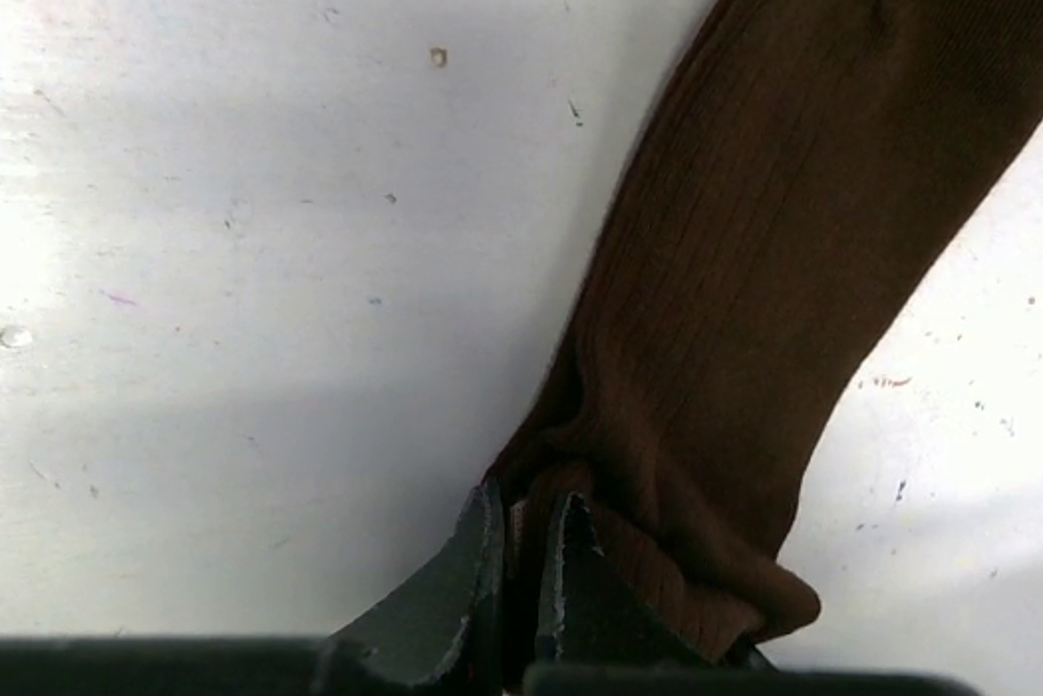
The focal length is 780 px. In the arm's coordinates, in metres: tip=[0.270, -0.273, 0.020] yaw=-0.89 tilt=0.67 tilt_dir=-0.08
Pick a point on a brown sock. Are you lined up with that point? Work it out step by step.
Brown sock: pixel (865, 82)
Going straight down, the gripper lands at: (518, 488)
Error right in the picture ≈ 0.076 m
Error up in the picture ≈ 0.076 m
Picture right, in the arm's axes = (cos(yaw), sin(yaw)) = (cos(-0.89), sin(-0.89)) = (0.629, -0.777)
Picture up, in the arm's axes = (-sin(yaw), cos(yaw)) = (0.777, 0.629)
Move = error right · picture right + error up · picture up = 0.076 · (0.629, -0.777) + 0.076 · (0.777, 0.629) = (0.107, -0.011) m
New position = tip + move = (0.270, -0.273) + (0.107, -0.011) = (0.377, -0.284) m
Length of the move = √(0.107² + (-0.011)²) = 0.108 m
Lined up (within 0.02 m)? 0.108 ≥ 0.02, so no
